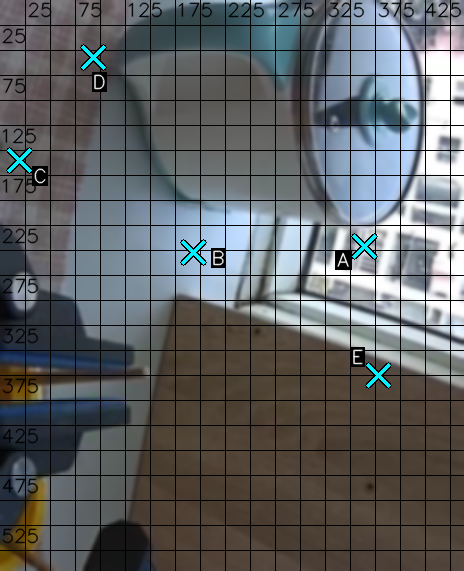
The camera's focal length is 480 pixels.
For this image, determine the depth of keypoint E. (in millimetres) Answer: Roughly 318 mm.
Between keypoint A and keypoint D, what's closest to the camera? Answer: Keypoint D is nearer the lens.
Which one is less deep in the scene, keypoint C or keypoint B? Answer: Going with keypoint C.
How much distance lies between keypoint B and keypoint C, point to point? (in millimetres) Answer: 180 mm
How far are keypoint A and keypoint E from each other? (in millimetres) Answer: Around 187 mm.
